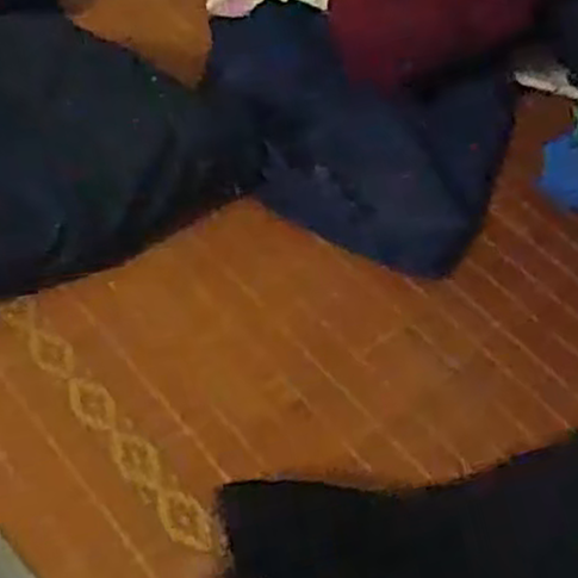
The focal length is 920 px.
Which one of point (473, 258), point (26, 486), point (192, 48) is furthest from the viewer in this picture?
point (192, 48)

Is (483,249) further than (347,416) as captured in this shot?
Yes

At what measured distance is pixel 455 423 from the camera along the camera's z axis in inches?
27.94

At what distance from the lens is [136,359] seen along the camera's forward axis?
0.738m

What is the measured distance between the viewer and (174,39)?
3.145ft

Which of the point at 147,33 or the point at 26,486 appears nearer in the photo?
the point at 26,486

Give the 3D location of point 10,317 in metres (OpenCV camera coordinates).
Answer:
(-0.222, 0.022, 0.753)

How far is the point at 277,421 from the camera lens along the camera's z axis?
28.04 inches

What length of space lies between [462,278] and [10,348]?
1.253 ft

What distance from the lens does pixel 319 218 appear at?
2.687 ft

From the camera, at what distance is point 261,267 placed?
788 millimetres

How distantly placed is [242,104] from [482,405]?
34.7 cm

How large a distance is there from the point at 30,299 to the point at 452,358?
0.345 meters

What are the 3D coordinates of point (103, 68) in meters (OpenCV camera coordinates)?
(-0.168, -0.201, 0.837)

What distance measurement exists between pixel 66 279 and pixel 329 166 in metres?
0.251

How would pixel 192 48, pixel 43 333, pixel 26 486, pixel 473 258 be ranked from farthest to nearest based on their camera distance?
1. pixel 192 48
2. pixel 473 258
3. pixel 43 333
4. pixel 26 486

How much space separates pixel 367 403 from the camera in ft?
2.362

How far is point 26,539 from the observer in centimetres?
65.0

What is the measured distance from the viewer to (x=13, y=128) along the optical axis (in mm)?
801

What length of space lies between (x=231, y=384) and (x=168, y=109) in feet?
0.869

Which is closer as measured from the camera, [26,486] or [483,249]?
[26,486]

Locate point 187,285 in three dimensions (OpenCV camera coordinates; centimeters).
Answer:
(-8.4, -0.4, 77.7)

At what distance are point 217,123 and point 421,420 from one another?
1.067 feet
